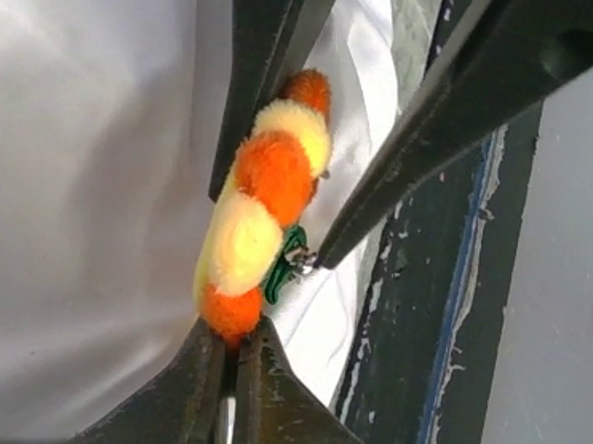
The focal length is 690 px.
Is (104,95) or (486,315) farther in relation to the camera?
(486,315)

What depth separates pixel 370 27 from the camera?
0.262m

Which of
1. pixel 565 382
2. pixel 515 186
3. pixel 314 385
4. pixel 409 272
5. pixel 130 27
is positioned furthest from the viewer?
pixel 565 382

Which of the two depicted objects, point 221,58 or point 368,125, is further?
point 368,125

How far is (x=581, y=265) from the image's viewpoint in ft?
1.556

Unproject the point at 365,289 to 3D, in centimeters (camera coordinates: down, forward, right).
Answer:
(2.8, 28.3, 2.8)

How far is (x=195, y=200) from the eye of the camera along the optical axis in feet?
0.673

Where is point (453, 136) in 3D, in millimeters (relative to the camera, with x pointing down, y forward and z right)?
(-15, 124, 28)

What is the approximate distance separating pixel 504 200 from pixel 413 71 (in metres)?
0.102

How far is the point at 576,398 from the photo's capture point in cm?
46.4

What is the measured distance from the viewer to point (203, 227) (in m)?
0.207

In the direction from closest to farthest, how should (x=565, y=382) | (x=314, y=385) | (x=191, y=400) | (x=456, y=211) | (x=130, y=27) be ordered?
1. (x=191, y=400)
2. (x=130, y=27)
3. (x=314, y=385)
4. (x=456, y=211)
5. (x=565, y=382)

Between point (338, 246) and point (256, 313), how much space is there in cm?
3.5

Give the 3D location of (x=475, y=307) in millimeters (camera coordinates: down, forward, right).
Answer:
(43, 346, 89)

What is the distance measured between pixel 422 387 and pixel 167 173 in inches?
6.85

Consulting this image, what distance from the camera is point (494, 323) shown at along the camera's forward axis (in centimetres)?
36.3

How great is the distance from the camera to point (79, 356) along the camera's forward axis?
6.92 inches

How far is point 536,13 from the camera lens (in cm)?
10.2

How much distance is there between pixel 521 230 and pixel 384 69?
172 mm

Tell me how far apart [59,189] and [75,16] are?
4.5 cm

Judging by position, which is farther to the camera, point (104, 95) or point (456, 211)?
point (456, 211)

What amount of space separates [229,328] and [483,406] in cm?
26.6

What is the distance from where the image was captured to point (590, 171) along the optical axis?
49.1cm
